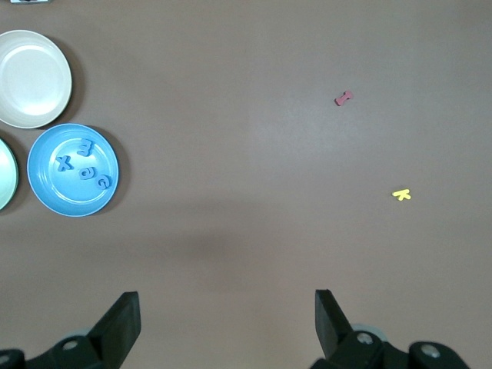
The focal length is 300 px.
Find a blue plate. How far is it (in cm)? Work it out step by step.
Pixel: (72, 161)
Opposite edges: (73, 124), (73, 216)
Span in pixels = 216 - 124 = 92 px
Real span: about 19.7 cm
Distance from the camera = focal length * real span / span in pixels = 300 * 19.7 / 92 = 64.2 cm
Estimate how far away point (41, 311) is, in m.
0.69
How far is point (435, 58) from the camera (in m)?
0.60
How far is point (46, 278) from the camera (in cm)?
68.1
